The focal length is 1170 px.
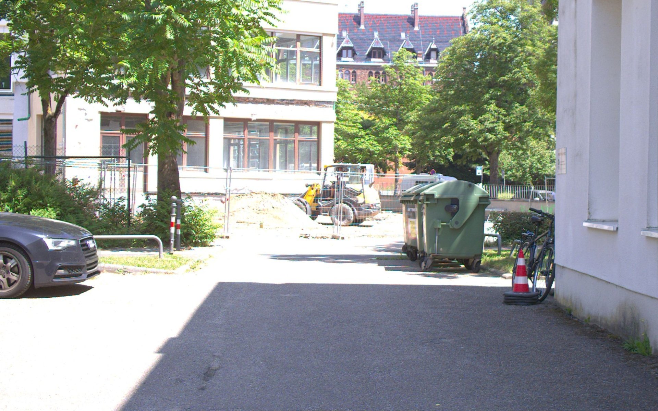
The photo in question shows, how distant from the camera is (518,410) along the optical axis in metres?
7.52

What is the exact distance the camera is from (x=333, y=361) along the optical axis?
9.59 metres

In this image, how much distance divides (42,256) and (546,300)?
5800mm

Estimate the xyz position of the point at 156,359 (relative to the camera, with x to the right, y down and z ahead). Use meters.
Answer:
(-1.38, 1.28, 9.51)

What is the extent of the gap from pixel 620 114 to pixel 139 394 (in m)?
6.04

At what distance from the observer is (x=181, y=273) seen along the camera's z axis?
17097mm

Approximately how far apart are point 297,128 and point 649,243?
51151 mm

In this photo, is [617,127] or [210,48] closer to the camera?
[617,127]

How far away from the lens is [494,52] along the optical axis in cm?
6918

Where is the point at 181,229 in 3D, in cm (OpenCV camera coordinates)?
(-268, 53, 2167)

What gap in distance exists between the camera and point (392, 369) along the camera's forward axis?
913 cm

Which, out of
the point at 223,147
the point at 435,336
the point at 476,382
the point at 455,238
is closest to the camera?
the point at 476,382

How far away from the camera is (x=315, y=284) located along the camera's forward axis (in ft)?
52.2

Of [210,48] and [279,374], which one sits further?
[210,48]

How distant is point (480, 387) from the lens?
8.36 m

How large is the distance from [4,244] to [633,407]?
8549 mm

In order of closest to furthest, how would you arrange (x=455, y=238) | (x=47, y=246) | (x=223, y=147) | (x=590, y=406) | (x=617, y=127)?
(x=590, y=406) < (x=617, y=127) < (x=47, y=246) < (x=455, y=238) < (x=223, y=147)

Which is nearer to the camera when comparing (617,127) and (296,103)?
(617,127)

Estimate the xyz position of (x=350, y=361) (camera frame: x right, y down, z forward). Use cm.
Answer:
(19, 130, 958)

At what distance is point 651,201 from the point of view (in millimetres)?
9850

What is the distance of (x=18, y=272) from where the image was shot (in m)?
13.6

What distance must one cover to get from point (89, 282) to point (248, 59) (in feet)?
30.5

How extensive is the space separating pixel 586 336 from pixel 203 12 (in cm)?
1310
